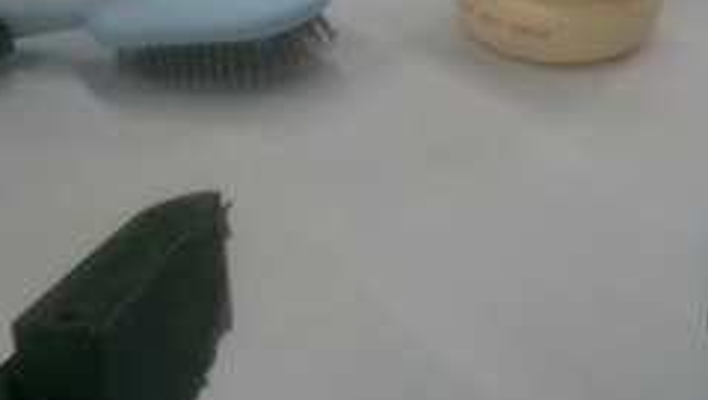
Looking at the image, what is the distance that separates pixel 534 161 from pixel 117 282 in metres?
0.203

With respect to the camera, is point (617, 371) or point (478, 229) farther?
point (478, 229)

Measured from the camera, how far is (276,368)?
18.7 cm

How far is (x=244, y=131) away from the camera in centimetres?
27.7

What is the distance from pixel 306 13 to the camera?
293 mm

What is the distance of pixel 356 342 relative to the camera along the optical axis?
0.191 metres

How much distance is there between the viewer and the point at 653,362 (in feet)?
0.581

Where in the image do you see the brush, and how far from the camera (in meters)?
(208,4), 0.289 meters

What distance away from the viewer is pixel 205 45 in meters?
0.314

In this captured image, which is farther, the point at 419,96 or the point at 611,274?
the point at 419,96

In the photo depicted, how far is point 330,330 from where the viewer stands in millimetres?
196

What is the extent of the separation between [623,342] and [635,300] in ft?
0.057

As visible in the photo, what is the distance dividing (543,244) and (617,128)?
7.9cm

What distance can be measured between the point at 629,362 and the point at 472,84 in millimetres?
155

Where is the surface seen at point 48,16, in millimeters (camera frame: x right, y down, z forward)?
(-144, -88, 317)

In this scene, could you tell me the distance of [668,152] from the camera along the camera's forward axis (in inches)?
9.70

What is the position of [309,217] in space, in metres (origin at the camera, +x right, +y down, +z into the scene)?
(-0.015, 0.006, 0.233)

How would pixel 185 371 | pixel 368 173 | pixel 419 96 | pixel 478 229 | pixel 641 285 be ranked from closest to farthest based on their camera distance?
pixel 185 371 < pixel 641 285 < pixel 478 229 < pixel 368 173 < pixel 419 96
